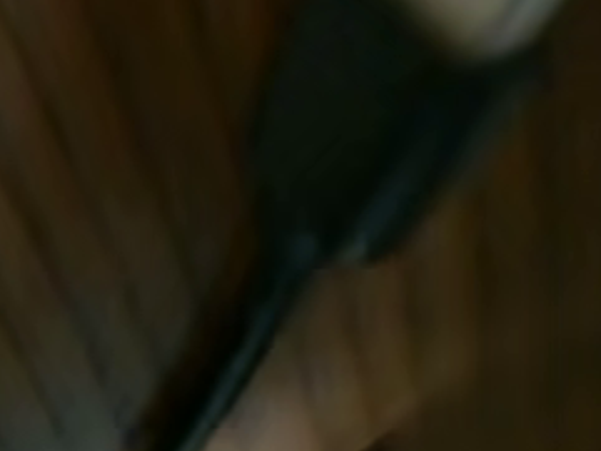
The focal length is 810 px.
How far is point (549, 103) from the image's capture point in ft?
0.220

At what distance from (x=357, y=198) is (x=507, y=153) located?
12 mm

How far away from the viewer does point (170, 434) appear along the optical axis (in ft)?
0.283

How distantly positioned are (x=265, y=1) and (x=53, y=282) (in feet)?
0.104

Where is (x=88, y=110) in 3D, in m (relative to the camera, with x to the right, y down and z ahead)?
(-0.016, -0.009, 0.061)

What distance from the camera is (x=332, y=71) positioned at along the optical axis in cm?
6.1

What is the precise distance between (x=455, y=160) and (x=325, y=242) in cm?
1.2

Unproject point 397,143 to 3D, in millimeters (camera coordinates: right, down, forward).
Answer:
(7, -6, 64)

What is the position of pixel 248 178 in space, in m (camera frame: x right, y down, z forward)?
(-0.005, -0.004, 0.068)

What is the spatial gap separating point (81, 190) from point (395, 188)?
0.025 metres

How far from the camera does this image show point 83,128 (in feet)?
0.204

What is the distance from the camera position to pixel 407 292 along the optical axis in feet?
0.256

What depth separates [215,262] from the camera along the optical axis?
73mm

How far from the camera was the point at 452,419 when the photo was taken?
9.1 cm

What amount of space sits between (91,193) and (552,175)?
1.48 inches

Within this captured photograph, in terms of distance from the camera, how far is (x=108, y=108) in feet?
0.202

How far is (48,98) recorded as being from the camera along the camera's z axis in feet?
0.197
